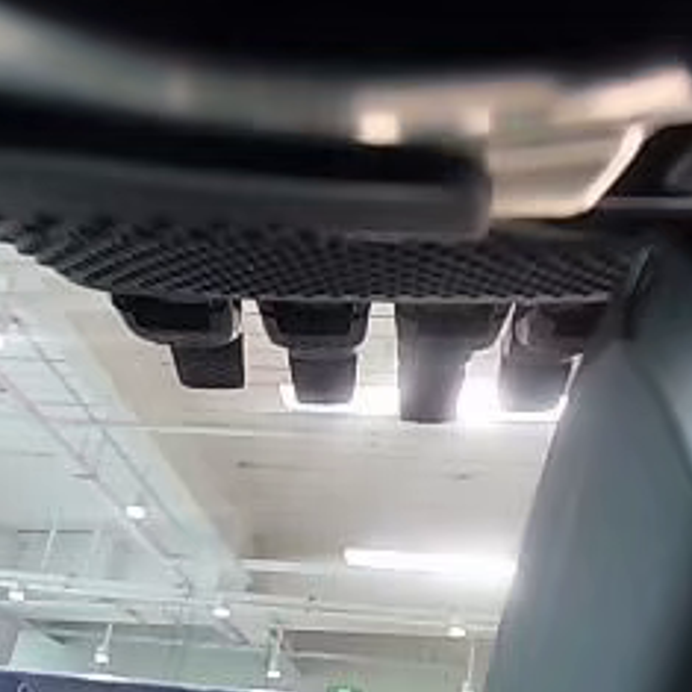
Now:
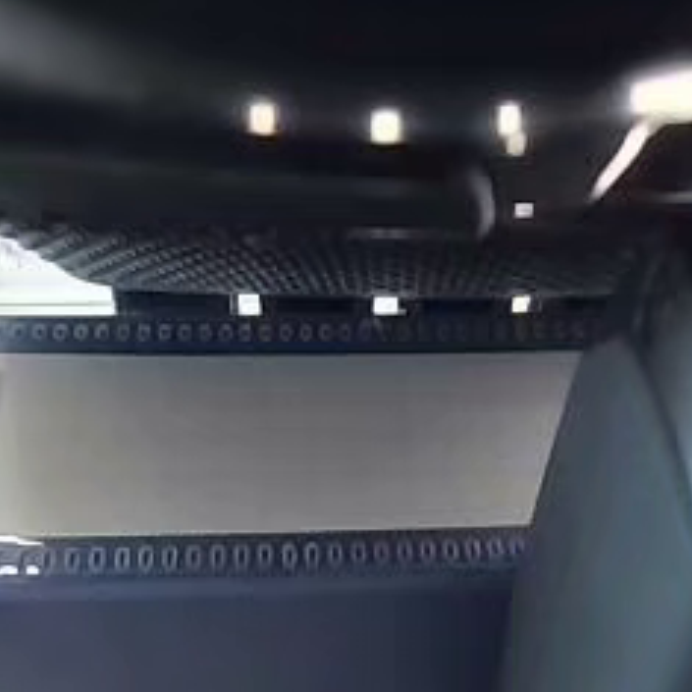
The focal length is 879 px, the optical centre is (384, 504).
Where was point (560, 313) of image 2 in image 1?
moved
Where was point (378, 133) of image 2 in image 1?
moved
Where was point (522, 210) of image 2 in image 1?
on the gripper
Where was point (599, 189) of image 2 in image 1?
on the gripper
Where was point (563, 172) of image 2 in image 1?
on the gripper
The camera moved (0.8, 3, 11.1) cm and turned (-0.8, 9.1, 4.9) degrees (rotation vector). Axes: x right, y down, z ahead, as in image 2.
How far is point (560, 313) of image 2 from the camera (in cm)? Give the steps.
Match in image 1: it moved, so can't triangulate
Depth by eye ~ 7.6 cm
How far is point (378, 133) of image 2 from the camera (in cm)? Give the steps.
Match in image 1: it moved, so can't triangulate
Depth by eye ~ 4.8 cm
